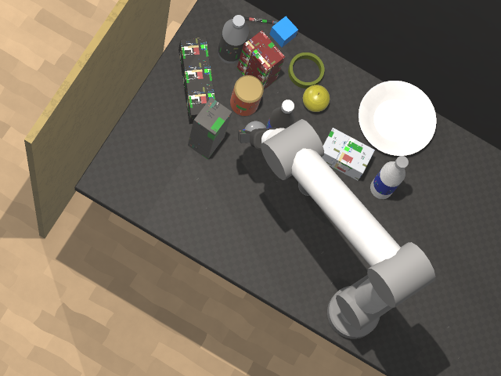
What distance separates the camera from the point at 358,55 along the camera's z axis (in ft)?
13.52

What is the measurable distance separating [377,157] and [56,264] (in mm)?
1138

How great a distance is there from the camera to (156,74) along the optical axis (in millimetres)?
3346

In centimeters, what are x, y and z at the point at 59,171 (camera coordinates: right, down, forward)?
(-52.9, -4.5, 358.4)

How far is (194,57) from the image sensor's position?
3.30 meters

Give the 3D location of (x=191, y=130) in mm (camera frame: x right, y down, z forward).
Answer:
(-146, -142, 3185)

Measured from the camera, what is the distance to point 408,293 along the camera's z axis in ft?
8.90

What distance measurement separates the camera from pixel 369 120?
337.2cm

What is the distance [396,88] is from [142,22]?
28.02 inches

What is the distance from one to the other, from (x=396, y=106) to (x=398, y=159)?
31.9cm

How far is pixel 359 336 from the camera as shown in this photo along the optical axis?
318.7 centimetres

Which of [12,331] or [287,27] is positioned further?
[12,331]

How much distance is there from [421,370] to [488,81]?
1.02m

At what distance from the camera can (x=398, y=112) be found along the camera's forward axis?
3.39 metres

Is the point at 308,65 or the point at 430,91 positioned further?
the point at 430,91

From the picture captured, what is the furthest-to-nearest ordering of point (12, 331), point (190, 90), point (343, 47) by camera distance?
point (343, 47), point (12, 331), point (190, 90)

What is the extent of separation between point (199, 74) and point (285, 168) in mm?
526

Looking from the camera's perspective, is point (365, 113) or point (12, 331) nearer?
point (365, 113)

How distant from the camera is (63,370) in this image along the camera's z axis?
12.653 ft

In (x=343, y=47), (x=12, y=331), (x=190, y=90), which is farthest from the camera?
(x=343, y=47)

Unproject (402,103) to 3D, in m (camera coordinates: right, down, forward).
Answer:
(0.401, -0.224, 3.401)

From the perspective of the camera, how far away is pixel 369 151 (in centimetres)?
328.5

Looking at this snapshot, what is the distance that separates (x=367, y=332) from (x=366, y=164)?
1.392 ft
